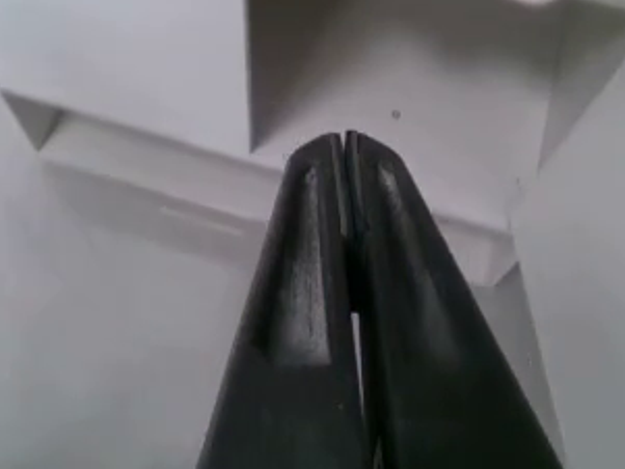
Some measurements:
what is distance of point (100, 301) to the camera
roughly 744 mm

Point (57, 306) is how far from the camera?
roughly 744 mm

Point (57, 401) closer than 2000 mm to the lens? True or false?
true

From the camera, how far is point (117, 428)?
roughly 708 mm

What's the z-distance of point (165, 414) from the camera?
roughly 707 mm

